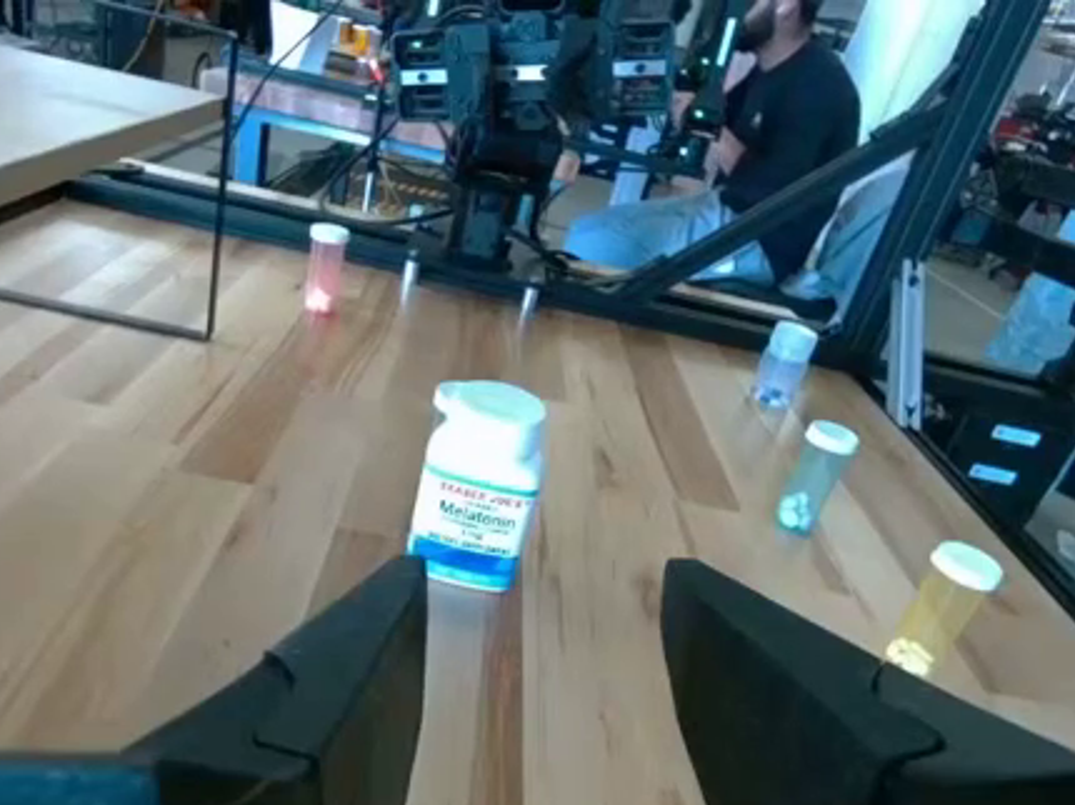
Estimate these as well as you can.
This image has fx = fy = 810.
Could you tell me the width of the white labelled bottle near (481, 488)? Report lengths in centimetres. 5.0 centimetres
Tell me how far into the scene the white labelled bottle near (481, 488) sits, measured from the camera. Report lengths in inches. 13.0 inches
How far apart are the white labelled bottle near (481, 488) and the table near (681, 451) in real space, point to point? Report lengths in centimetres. 23.9 centimetres
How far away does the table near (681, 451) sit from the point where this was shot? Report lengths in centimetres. 53.1 centimetres
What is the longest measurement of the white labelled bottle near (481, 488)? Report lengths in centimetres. 9.0 centimetres
